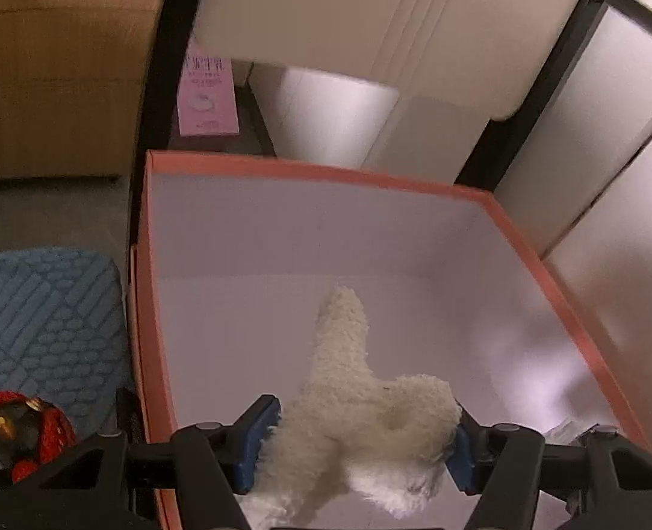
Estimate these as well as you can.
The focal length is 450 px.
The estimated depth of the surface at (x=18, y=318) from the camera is 10.6 inches.
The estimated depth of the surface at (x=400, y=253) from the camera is 16.0 inches.
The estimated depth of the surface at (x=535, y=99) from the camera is 13.9 inches.
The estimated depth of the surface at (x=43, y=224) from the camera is 31.0 inches.
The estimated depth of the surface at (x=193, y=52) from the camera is 9.5 inches.
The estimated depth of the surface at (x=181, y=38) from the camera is 9.0 inches.
